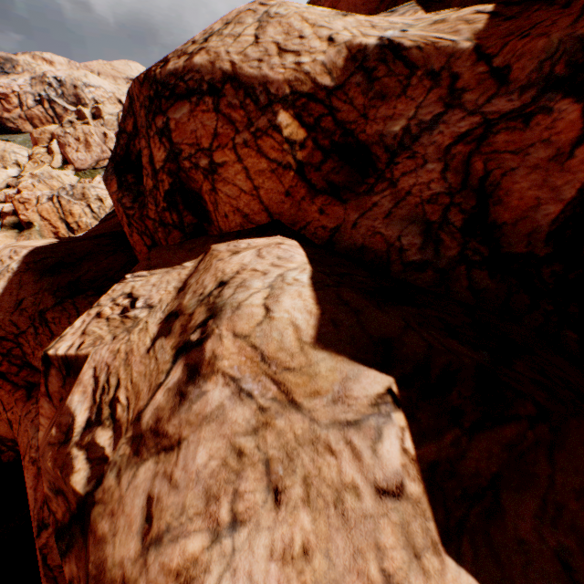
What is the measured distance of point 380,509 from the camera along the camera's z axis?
3.53m

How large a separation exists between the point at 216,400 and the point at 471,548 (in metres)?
3.65

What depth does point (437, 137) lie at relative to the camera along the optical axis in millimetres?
7184

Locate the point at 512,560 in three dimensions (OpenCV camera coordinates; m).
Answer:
(2.38, 2.90, 3.16)

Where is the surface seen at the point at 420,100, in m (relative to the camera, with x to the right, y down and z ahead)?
(3.25, -4.84, 7.39)

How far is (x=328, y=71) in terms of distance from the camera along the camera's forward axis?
7.88 metres

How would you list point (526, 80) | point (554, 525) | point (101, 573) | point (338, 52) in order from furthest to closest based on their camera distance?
1. point (338, 52)
2. point (526, 80)
3. point (101, 573)
4. point (554, 525)

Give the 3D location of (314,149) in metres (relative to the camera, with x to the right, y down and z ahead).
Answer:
(0.64, -4.07, 8.31)

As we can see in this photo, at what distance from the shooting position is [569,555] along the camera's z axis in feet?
10.4

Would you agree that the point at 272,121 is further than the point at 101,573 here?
Yes

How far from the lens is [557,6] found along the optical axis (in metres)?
6.51

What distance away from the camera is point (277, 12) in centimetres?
889

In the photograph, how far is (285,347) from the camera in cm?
499

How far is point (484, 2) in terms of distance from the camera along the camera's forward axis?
895cm

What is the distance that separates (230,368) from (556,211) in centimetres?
724

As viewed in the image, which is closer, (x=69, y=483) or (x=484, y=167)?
(x=69, y=483)

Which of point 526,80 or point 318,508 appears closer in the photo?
point 318,508

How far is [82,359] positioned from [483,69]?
38.3ft

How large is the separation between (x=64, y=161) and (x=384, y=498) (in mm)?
62404

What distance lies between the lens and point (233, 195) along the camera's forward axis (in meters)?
9.16

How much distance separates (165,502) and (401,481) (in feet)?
10.4

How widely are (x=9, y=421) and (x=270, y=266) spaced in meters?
16.5

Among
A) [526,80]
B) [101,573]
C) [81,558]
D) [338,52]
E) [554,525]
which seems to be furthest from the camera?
[338,52]
